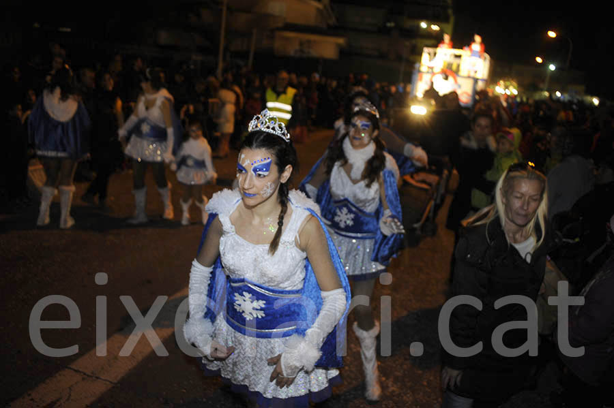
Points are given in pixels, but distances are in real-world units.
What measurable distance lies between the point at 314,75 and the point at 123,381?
56.3 feet

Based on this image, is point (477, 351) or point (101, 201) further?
point (101, 201)

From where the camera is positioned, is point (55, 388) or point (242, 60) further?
point (242, 60)

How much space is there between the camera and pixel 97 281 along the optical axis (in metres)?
5.22

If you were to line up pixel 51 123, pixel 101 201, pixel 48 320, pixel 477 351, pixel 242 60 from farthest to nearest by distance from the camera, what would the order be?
pixel 242 60 → pixel 101 201 → pixel 51 123 → pixel 48 320 → pixel 477 351

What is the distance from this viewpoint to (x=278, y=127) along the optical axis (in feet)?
8.69

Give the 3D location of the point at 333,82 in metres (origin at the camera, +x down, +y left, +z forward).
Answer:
(-5.50, -1.21, 22.91)

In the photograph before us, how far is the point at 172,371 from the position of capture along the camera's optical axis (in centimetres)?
400

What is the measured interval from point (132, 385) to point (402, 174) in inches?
113

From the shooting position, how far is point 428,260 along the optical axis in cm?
706

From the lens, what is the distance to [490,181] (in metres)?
5.47

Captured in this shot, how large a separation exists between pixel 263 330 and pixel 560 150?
14.3 feet

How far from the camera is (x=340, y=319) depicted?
2668 millimetres

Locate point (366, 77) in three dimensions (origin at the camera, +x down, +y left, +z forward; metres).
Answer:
(-4.71, -2.19, 18.86)

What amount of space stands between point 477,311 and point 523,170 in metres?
0.83

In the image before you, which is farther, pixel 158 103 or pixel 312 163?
pixel 312 163

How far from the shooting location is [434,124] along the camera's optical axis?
25.9 ft

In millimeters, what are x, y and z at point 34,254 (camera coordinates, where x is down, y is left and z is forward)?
(566, 3054, 5699)

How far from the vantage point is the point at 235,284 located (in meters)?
2.65

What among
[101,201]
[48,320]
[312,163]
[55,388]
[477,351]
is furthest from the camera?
[312,163]

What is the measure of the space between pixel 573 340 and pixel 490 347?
390mm

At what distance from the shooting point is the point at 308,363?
7.97 feet

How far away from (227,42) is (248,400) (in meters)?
20.2
